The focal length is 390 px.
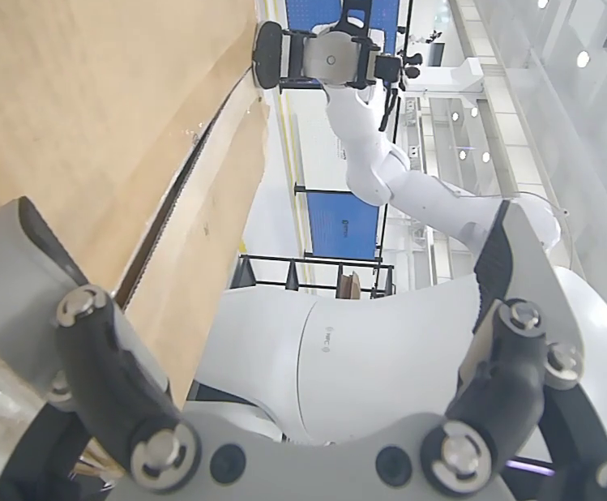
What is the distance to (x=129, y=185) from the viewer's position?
0.530 feet

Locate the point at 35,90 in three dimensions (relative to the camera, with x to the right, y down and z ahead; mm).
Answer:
(-78, -46, 106)

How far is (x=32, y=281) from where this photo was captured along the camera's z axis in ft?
0.269

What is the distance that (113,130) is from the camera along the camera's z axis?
0.147 meters

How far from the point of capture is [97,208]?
0.470 ft

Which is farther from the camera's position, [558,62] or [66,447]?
[558,62]

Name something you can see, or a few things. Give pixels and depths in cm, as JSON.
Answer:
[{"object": "box", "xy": [20, 79], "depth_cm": 10.1}]

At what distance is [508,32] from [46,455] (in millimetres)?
7144

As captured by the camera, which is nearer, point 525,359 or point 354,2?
point 525,359

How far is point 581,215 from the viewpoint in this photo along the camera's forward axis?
4.611 metres

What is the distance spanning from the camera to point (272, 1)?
277.6 cm

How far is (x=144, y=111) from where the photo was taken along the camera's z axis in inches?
6.60

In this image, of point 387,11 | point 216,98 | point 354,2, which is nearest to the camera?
point 216,98

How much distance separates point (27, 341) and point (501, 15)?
23.989 feet

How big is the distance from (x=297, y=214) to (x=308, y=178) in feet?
1.459

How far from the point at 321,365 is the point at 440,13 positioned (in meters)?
6.994

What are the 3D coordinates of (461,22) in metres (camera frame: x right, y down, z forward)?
(2.608, -3.719, 5.787)

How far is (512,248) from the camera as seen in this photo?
0.097m
